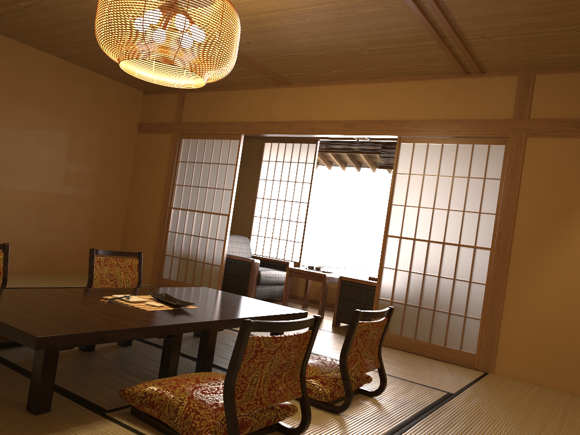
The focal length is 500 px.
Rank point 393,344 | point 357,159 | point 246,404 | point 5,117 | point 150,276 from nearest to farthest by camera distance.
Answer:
point 246,404 → point 393,344 → point 5,117 → point 150,276 → point 357,159

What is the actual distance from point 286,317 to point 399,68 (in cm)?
255

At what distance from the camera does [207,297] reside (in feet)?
11.7

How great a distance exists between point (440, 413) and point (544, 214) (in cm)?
198

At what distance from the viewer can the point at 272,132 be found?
5.50 m

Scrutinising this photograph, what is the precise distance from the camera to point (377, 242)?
1307cm

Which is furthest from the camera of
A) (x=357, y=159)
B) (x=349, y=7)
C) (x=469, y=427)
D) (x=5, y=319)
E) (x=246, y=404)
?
(x=357, y=159)

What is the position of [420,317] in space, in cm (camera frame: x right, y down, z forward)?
(181, 125, 696)

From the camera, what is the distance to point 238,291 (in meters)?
6.01

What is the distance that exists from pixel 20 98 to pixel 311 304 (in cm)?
421

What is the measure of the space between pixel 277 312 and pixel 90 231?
389cm

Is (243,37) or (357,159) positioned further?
(357,159)

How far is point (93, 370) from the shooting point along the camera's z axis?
272 centimetres

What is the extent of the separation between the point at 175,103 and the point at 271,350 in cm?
508

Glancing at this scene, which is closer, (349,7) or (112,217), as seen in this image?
(349,7)

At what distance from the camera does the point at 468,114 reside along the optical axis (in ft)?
14.3

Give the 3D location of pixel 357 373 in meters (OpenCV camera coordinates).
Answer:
(0.35, 0.77, 2.65)

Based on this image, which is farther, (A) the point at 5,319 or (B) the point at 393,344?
(B) the point at 393,344

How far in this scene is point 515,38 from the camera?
3.60 meters

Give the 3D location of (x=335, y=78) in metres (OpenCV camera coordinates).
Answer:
(0.45, -1.50, 5.05)

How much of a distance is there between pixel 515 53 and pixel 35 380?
151 inches

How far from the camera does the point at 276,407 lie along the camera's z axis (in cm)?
221

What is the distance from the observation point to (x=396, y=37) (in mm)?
3862
